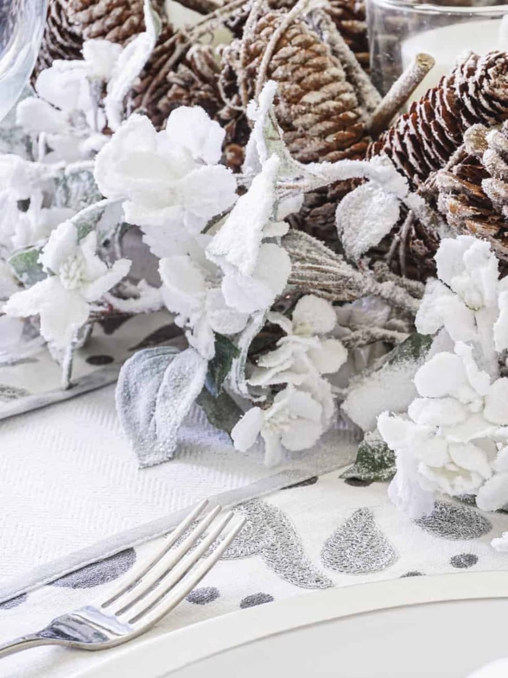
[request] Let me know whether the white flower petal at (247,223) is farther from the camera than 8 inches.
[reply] Yep.
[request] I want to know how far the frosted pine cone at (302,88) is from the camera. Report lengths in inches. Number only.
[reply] 22.2
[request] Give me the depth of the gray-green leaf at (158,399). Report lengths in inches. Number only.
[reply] 21.6
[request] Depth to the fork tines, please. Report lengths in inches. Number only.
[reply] 18.0
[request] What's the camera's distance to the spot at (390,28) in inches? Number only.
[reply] 22.4
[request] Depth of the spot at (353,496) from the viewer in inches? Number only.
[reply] 20.1
